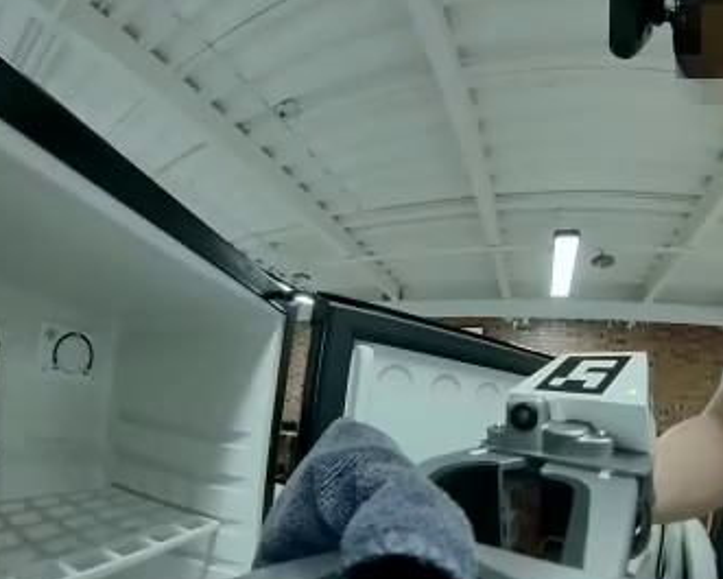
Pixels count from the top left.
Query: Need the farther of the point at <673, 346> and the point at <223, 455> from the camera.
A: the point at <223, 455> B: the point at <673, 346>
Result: B
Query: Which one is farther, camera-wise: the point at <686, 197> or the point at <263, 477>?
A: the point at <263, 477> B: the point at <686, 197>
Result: B
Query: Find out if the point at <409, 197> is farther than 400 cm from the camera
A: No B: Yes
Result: A
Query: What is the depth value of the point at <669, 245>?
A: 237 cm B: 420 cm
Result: A
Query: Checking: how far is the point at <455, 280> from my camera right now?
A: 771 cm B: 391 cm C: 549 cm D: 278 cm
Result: B
